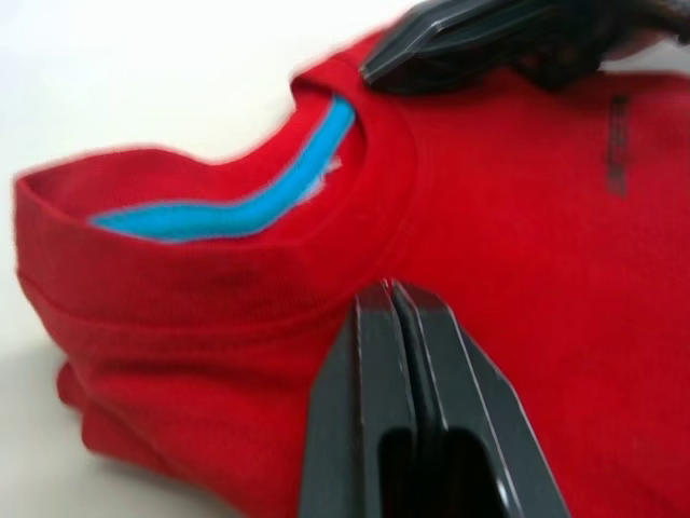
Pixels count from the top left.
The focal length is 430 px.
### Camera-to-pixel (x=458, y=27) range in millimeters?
148

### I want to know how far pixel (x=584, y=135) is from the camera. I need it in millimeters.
158

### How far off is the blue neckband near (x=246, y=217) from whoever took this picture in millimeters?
119

